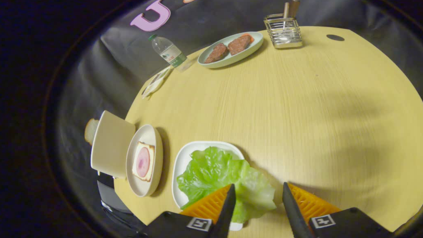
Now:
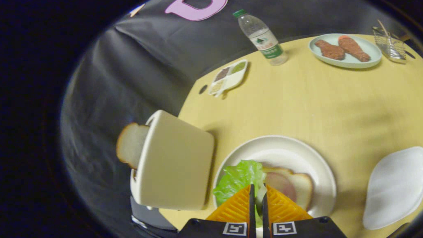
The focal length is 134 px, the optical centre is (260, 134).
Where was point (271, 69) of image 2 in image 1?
[177, 75]
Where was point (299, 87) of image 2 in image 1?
[179, 89]
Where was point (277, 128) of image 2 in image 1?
[158, 120]
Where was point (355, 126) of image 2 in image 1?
[190, 117]
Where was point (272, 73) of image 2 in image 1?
[175, 79]
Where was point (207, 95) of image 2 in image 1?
[144, 96]
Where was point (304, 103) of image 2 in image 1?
[175, 102]
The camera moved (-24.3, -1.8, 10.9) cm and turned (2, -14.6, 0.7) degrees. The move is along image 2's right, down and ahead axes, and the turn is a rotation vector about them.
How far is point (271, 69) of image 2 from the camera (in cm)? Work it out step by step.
Same point in image 1: (177, 75)
Lens distortion: too large to triangulate
Depth by eye ≈ 35.8 cm
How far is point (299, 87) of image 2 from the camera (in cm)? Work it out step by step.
Same point in image 1: (179, 89)
Lens distortion: too large to triangulate
Depth by eye ≈ 27.8 cm
